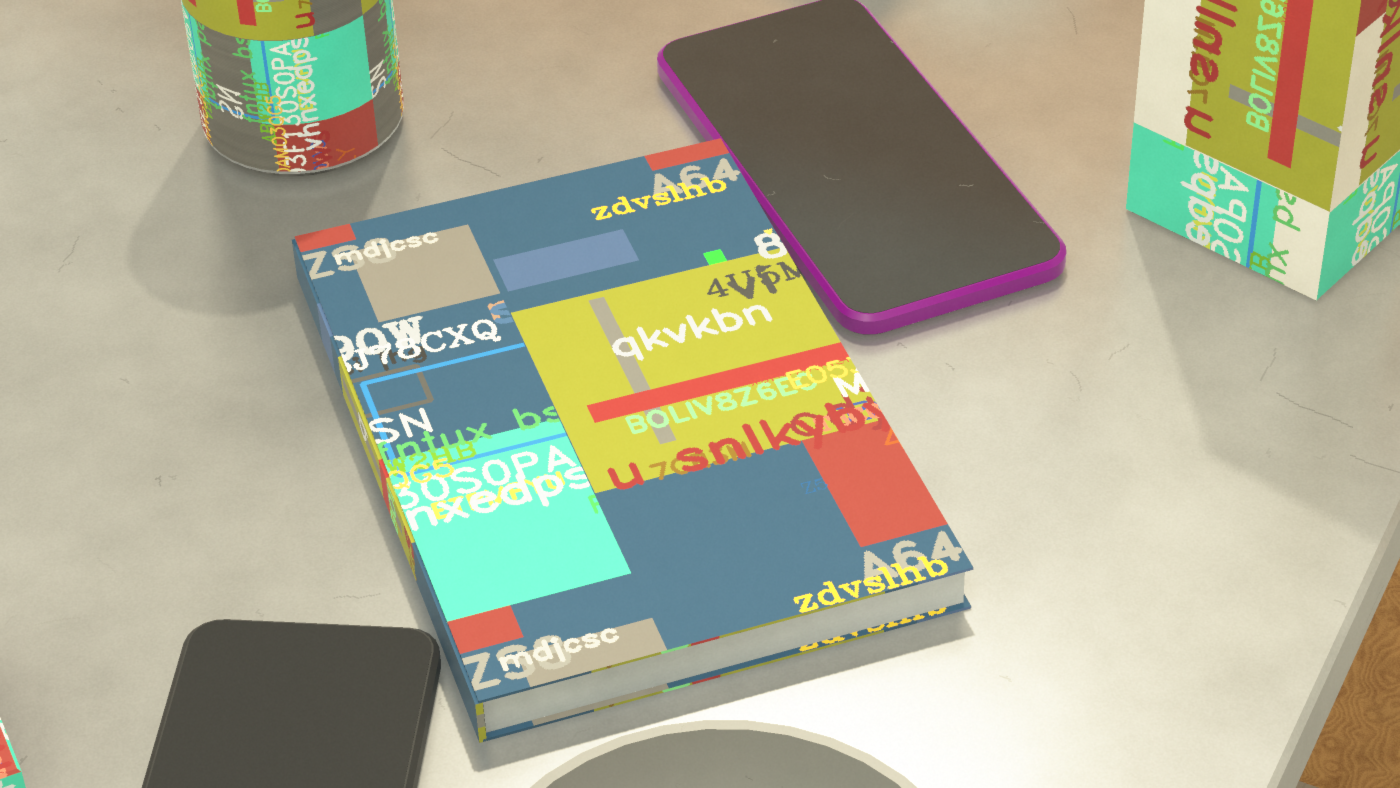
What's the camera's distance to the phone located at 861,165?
~95.1 centimeters
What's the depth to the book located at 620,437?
~84.8 centimeters
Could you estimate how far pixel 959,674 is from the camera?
~80.0 centimeters
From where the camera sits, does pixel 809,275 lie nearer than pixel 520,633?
no
